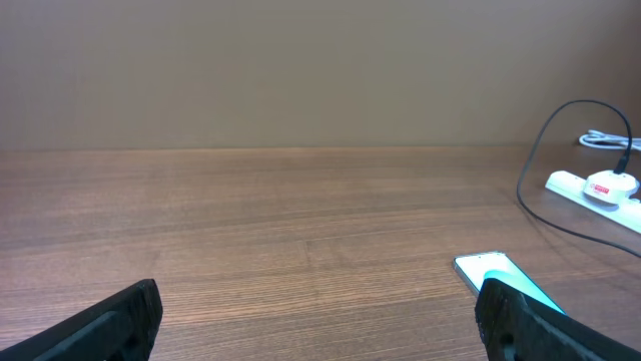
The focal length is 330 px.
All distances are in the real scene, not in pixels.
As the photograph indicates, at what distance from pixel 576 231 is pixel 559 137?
0.428m

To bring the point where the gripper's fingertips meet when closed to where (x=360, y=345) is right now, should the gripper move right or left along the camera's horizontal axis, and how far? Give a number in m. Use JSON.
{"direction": "right", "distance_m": 0.034}

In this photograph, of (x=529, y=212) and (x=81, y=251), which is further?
(x=529, y=212)

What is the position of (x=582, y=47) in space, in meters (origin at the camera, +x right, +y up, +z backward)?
(0.541, 0.277, -0.666)

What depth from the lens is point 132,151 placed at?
56.4 cm

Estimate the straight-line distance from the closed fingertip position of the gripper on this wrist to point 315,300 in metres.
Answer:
0.233

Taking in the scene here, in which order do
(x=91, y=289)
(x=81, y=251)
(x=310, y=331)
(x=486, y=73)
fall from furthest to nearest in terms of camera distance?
(x=486, y=73) > (x=81, y=251) > (x=91, y=289) > (x=310, y=331)

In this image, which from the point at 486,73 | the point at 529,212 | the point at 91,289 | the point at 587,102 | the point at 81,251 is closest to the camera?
the point at 91,289

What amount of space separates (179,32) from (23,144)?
1.070 ft

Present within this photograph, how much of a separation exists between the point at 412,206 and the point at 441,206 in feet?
0.150

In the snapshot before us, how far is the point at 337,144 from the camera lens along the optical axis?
2.157ft

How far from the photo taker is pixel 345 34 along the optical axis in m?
0.557

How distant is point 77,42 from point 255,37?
26.5cm

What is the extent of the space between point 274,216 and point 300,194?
6.8 centimetres

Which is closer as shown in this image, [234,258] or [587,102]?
[234,258]

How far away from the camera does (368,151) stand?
0.642 meters

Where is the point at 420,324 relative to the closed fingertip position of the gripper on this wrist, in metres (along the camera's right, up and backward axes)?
(0.092, -0.098, -0.202)

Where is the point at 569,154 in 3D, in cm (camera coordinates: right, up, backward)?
(55.0, 5.8, -71.2)

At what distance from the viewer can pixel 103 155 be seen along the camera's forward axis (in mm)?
544

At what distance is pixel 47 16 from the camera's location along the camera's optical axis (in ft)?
1.510

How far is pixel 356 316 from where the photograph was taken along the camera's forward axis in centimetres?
30.0

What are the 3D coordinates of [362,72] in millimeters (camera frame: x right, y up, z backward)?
(75, 199, -596)

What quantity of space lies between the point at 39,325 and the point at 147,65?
1.303ft

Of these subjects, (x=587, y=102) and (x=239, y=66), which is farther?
(x=587, y=102)

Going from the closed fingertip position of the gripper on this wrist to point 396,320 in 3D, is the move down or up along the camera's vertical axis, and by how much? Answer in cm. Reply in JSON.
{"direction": "down", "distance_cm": 9.5}

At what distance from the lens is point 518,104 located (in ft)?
2.305

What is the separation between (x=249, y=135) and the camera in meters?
0.610
